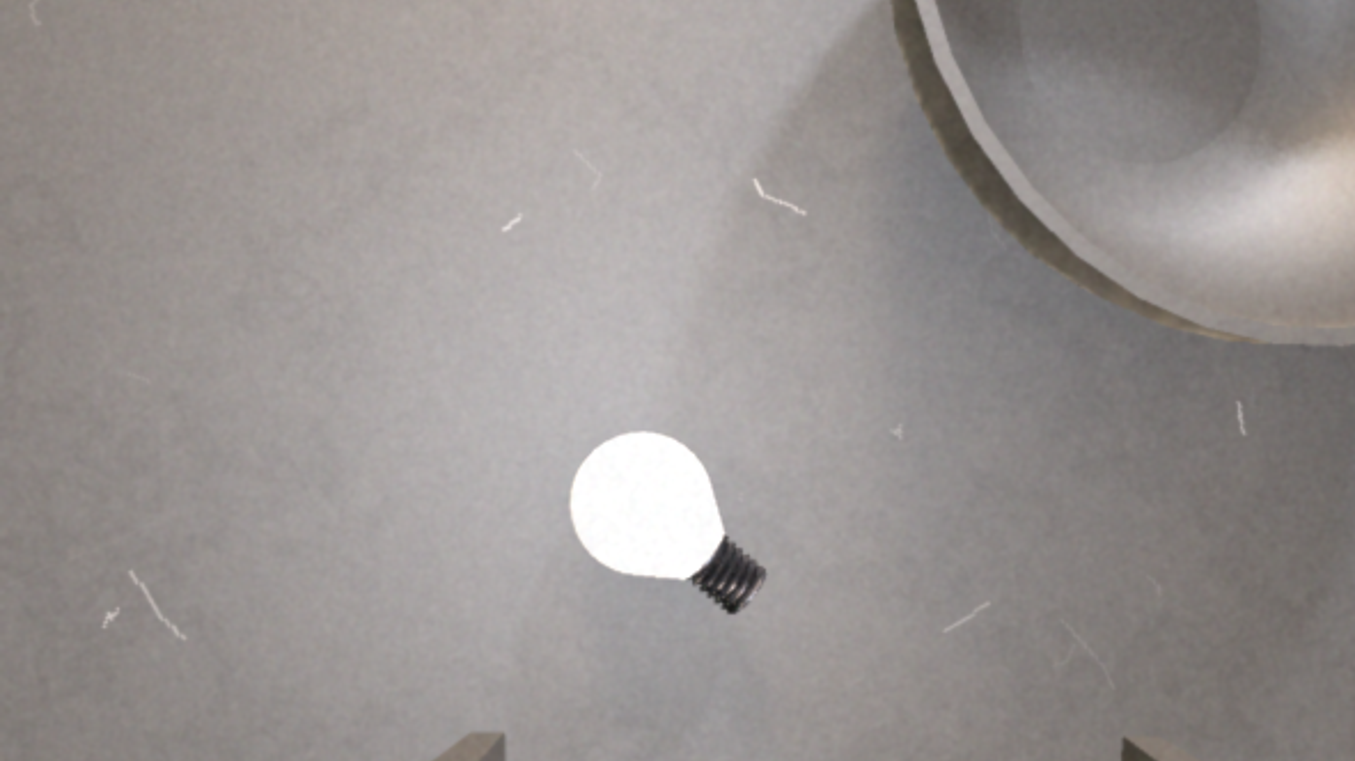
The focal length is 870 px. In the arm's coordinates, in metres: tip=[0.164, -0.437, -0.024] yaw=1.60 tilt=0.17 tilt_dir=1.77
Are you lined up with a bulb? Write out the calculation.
Bulb: pixel (659, 519)
Spot straight below the gripper: (747, 653)
Error right in the image ≈ -0.021 m
Error up in the image ≈ 0.033 m
Image right, in the arm's axes = (cos(yaw), sin(yaw)) = (cos(1.60), sin(1.60)) = (-0.029, 1.000)
Image up, in the arm's axes = (-sin(yaw), cos(yaw)) = (-1.000, -0.029)
Move = error right × image right + error up × image up = -0.021 × (-0.029, 1.000) + 0.033 × (-1.000, -0.029) = (-0.032, -0.022) m
New position = tip + move = (0.164, -0.437) + (-0.032, -0.022) = (0.132, -0.459) m
Length of the move = √((-0.032)² + (-0.022)²) = 0.039 m
Lined up (within 0.02 m)? 0.039 ≥ 0.02, so no
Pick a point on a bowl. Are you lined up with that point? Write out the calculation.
Bowl: pixel (1204, 92)
Spot straight below the gripper: (747, 653)
Error right in the image ≈ 0.104 m
Error up in the image ≈ 0.125 m
Image right, in the arm's axes = (cos(yaw), sin(yaw)) = (cos(1.60), sin(1.60)) = (-0.029, 1.000)
Image up, in the arm's axes = (-sin(yaw), cos(yaw)) = (-1.000, -0.029)
Move = error right × image right + error up × image up = 0.104 × (-0.029, 1.000) + 0.125 × (-1.000, -0.029) = (-0.128, 0.100) m
New position = tip + move = (0.164, -0.437) + (-0.128, 0.100) = (0.036, -0.337) m
Length of the move = √((-0.128)² + 0.100²) = 0.162 m
Lined up (within 0.02 m)? 0.162 ≥ 0.02, so no
